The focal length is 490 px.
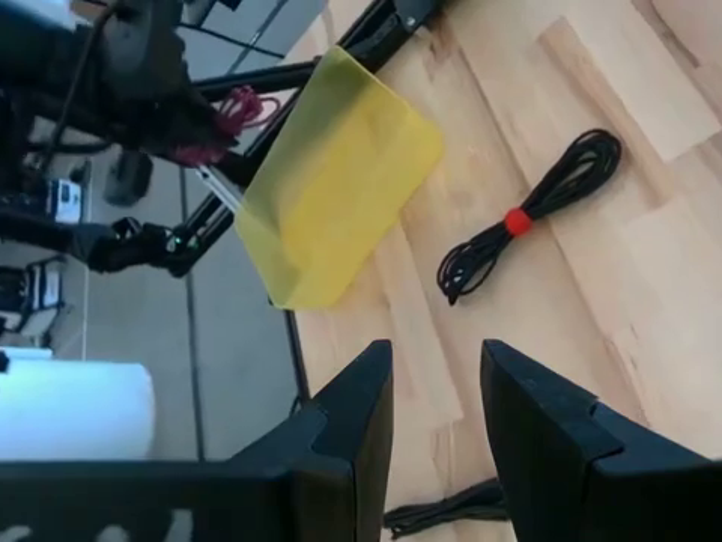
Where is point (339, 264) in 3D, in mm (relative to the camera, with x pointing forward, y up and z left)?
(528, 7, 22)

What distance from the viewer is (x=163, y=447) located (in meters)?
2.660

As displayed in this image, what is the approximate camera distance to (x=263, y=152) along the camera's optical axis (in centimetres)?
72.6

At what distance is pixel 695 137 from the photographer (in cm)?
32.4

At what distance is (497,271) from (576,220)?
3.17 inches

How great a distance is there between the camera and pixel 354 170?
0.590 metres

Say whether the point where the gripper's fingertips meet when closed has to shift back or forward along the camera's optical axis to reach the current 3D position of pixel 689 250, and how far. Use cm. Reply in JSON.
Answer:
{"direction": "forward", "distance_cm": 20.7}

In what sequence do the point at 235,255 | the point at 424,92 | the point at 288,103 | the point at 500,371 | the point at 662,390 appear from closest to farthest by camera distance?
the point at 500,371 → the point at 662,390 → the point at 424,92 → the point at 288,103 → the point at 235,255

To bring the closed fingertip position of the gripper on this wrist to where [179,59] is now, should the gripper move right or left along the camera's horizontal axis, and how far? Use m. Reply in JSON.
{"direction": "left", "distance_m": 0.158}

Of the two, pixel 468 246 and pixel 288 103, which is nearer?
pixel 468 246

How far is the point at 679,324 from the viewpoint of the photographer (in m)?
0.311

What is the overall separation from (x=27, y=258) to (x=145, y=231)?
15.962 ft

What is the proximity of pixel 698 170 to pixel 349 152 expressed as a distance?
1.264 feet

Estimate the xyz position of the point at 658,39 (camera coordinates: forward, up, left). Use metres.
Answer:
(0.355, 0.177, -0.228)

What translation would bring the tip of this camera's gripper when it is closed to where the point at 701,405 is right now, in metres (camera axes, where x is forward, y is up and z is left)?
(0.186, -0.067, -0.200)

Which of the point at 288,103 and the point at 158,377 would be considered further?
the point at 158,377

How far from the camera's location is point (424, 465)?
43.9 centimetres

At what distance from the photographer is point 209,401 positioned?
239.4 centimetres

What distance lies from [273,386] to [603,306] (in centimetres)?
183.8

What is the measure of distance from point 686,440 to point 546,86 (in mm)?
302

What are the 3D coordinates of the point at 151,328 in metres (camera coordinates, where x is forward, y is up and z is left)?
(3.054, -0.355, 1.275)

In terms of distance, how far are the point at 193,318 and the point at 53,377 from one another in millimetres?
742

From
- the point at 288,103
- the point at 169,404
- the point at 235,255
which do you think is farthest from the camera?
the point at 169,404

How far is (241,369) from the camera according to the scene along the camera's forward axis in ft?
7.384

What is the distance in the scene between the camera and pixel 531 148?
0.419 meters

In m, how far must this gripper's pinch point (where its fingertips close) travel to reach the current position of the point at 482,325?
0.328

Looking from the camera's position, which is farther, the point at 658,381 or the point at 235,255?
the point at 235,255
